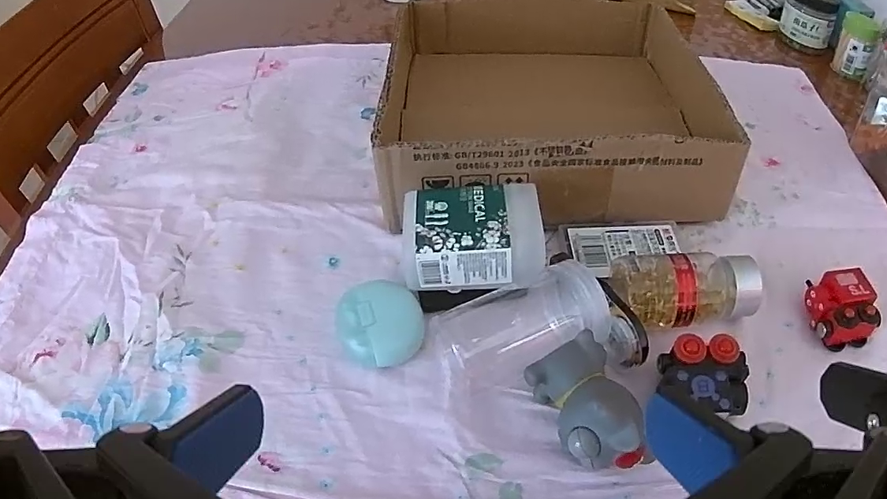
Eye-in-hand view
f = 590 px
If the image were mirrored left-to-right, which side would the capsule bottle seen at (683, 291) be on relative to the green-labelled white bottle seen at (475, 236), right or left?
Left.
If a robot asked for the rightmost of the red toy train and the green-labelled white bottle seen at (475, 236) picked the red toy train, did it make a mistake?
No.
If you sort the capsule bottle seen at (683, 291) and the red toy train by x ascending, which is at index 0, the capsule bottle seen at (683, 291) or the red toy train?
The capsule bottle.
